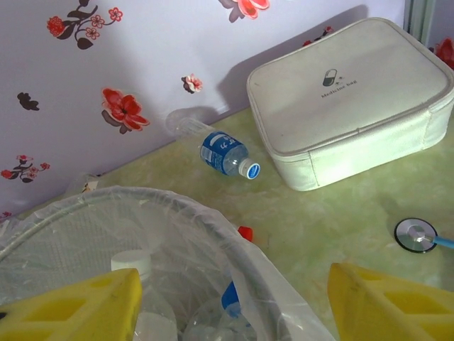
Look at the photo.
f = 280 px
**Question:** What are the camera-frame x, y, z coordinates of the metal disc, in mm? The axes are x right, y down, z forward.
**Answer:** 234, 80, 343

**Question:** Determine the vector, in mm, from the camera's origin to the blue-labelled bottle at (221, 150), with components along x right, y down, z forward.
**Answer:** -13, -34, 474

